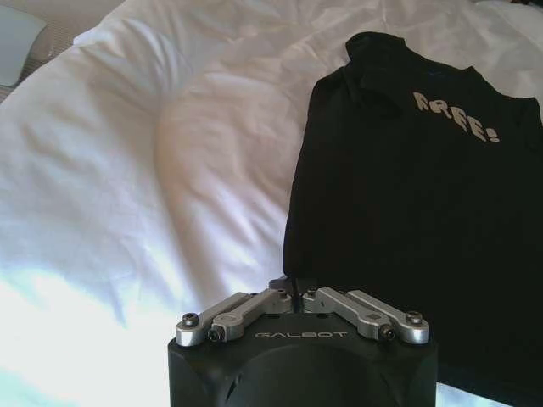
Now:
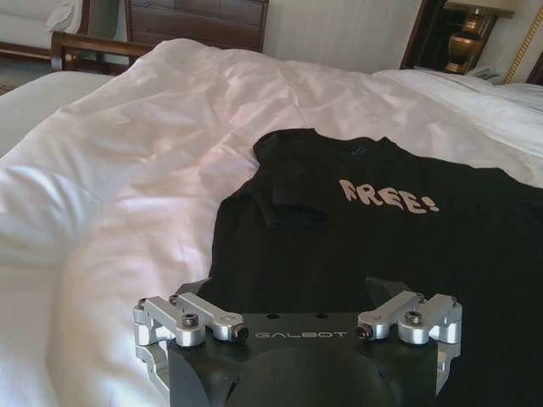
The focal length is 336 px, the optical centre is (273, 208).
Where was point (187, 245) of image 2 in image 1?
[262, 123]
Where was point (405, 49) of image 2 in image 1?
out of view
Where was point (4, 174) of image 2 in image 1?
[121, 24]
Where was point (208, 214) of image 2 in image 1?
[285, 103]
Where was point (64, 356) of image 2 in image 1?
[162, 178]
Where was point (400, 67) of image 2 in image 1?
[511, 1]
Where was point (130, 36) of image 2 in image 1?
out of view
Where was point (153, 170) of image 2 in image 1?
[239, 52]
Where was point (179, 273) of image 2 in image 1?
[253, 143]
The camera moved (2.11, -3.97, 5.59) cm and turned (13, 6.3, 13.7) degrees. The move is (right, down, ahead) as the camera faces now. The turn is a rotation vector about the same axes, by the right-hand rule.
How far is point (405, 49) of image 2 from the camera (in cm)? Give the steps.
Same point in image 1: out of view, so can't triangulate
Depth ≈ 348.5 cm
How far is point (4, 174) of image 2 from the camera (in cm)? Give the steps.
Same point in image 1: (121, 24)
Lens distortion: small
Without the rotation = (121, 24) rotated by (-13, -6.3, -13.7) degrees = (58, 148)
Shift in x = 58 − 4 = 54 px
Pixels from centre = 58 − 273 = -215 px
Depth = (focal length × move right − pixels from centre × move ahead) ÷ shift = (336 × 2.11 − (-215) × 5.59) ÷ 54 = (708.96 − (-1201.85)) ÷ 54 = 1910.81 ÷ 54 = 35.4 cm
